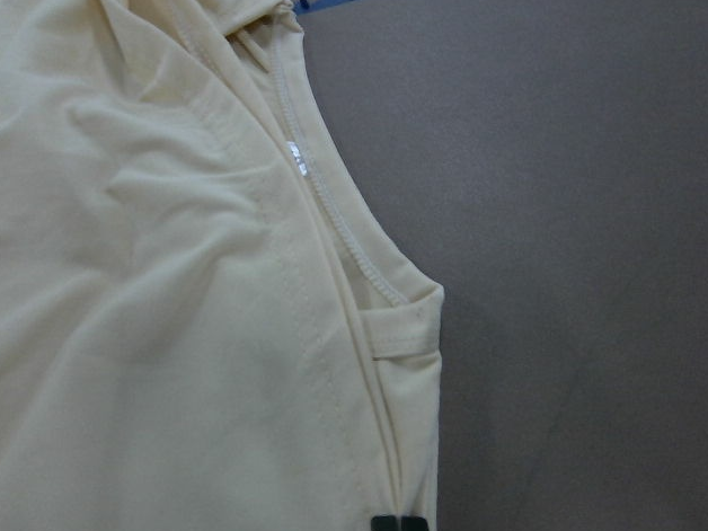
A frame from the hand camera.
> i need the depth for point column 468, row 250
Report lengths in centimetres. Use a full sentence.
The z-distance from the camera to point column 468, row 250 is 20 cm.
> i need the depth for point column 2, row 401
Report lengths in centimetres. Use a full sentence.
The z-distance from the camera to point column 2, row 401 is 18 cm.
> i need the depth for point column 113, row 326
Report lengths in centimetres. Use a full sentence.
The z-distance from the camera to point column 113, row 326 is 19 cm.
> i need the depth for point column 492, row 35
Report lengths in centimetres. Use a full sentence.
The z-distance from the camera to point column 492, row 35 is 24 cm.
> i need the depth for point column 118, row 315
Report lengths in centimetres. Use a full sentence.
The z-distance from the camera to point column 118, row 315 is 20 cm.
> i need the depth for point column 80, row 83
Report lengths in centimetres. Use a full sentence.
The z-distance from the camera to point column 80, row 83 is 24 cm.
